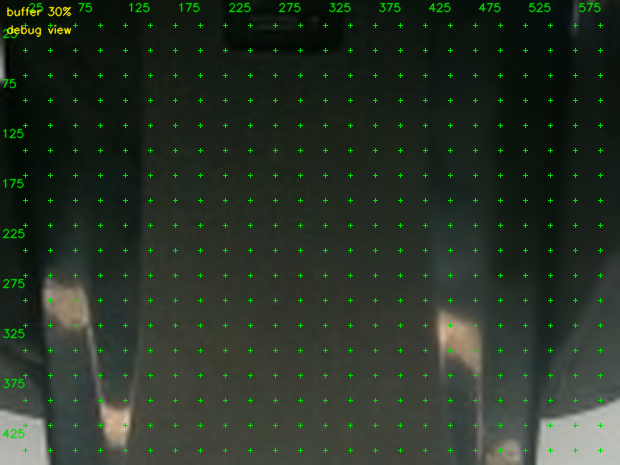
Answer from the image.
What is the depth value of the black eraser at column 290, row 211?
0.086 m
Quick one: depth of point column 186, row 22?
0.082 m
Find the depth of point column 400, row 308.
0.088 m
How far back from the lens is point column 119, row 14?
0.082 m
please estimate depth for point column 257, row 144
0.084 m
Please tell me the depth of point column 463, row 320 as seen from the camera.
0.088 m
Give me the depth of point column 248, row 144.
0.084 m
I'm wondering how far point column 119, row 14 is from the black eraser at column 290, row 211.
0.023 m
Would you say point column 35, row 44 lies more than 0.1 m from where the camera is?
no
